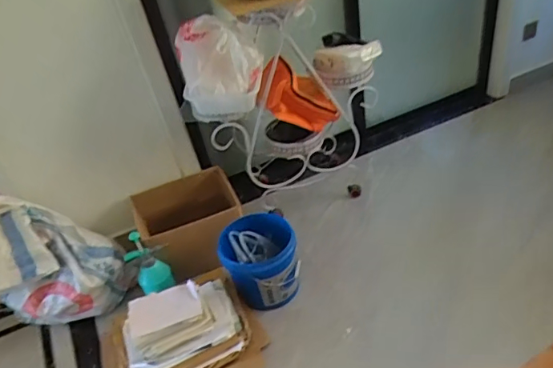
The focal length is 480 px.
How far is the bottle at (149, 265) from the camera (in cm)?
165.9
